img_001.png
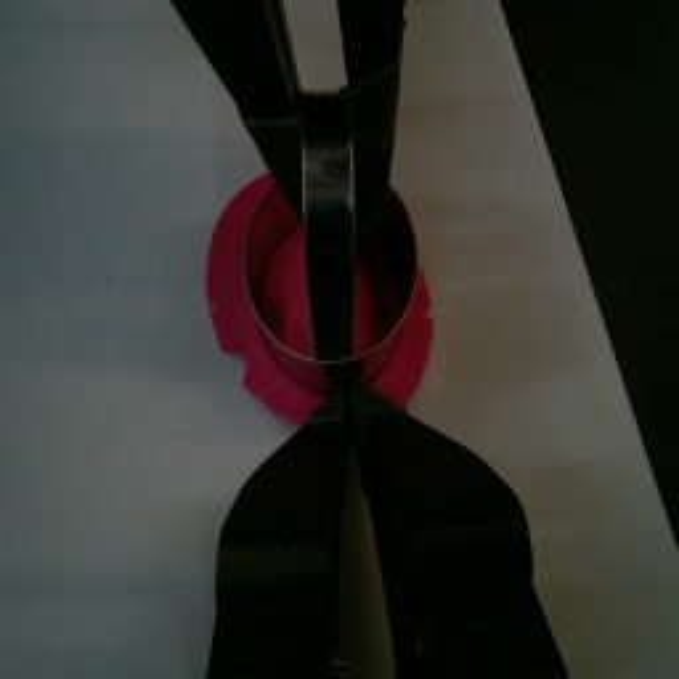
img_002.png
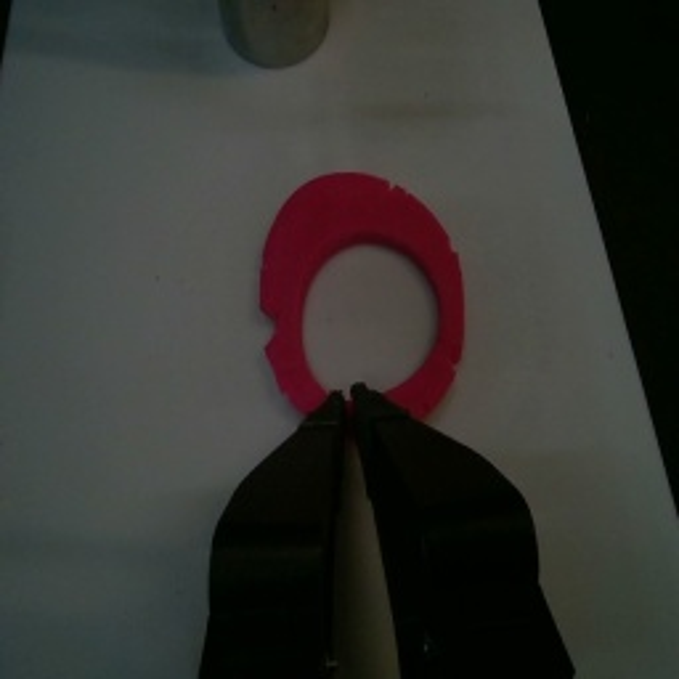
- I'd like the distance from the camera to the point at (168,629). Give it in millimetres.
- Estimated at 127mm.
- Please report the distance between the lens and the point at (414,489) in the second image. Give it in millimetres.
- 81mm from the camera.
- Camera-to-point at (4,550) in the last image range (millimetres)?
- About 132mm from the camera.
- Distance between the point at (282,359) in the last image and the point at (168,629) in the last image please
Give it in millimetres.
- Around 73mm.
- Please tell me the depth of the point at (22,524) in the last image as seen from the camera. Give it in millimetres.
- 134mm from the camera.
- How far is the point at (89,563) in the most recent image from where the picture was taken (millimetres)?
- The depth is 132mm.
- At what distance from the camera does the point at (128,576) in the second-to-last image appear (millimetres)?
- Looks like 144mm.
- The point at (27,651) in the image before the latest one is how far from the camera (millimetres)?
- It's roughly 137mm from the lens.
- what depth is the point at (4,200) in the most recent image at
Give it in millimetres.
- About 163mm.
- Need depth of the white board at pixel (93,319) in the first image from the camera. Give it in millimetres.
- Around 167mm.
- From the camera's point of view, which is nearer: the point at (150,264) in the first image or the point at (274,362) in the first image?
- Going with the point at (274,362) in the first image.
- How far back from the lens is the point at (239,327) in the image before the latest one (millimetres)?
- 142mm or so.
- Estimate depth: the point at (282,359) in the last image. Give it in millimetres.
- The depth is 145mm.
